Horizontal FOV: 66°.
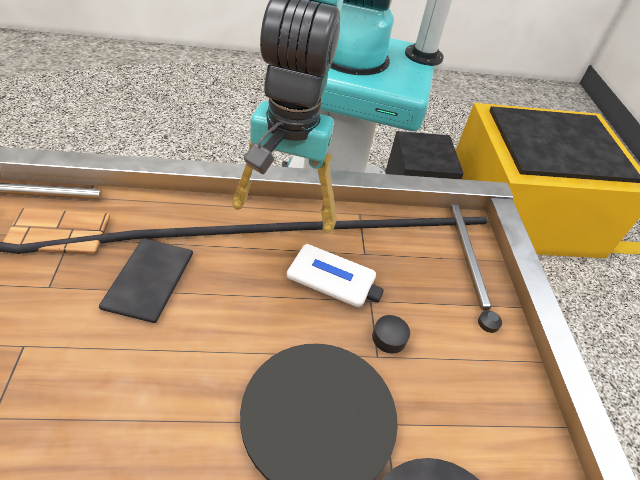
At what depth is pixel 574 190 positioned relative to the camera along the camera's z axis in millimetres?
1687

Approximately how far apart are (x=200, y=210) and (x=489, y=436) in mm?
529

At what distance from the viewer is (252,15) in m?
2.641

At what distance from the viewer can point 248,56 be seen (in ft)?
9.025

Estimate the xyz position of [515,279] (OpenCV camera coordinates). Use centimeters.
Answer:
(30.1, 6.1, 75.5)

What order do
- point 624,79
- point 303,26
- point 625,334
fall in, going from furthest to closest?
point 624,79
point 625,334
point 303,26

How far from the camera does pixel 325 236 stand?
785 mm

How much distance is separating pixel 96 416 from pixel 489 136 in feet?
5.461

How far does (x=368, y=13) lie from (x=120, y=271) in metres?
0.694

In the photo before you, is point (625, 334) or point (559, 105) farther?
point (559, 105)

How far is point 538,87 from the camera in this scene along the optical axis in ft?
9.520

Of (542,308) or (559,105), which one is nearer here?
(542,308)

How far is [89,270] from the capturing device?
68.7 cm

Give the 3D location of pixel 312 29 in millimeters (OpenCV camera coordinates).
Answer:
(-8, -215, 501)

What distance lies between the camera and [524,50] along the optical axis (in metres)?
2.836

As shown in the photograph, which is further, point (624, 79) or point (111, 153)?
point (624, 79)

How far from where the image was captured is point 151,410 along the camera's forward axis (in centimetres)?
56.4

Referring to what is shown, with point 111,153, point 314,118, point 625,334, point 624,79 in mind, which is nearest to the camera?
point 314,118

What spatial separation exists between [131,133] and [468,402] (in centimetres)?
196.6

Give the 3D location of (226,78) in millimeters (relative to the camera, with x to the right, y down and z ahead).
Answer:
(-489, -845, 2564)

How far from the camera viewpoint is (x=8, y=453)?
51.6 centimetres

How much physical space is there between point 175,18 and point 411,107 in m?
2.110

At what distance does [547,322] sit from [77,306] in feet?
2.089
